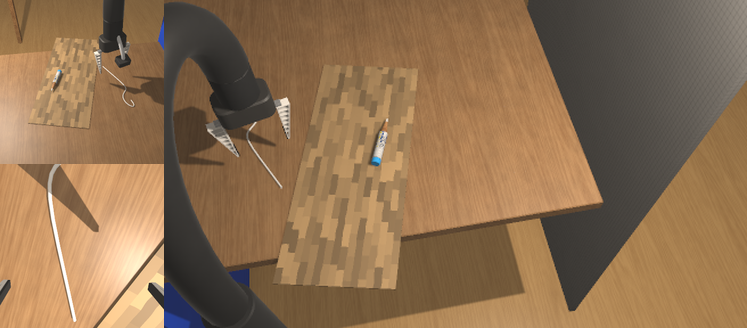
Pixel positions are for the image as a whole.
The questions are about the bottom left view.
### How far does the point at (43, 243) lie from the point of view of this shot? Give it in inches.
~5.1 inches

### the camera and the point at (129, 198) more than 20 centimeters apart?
Nope

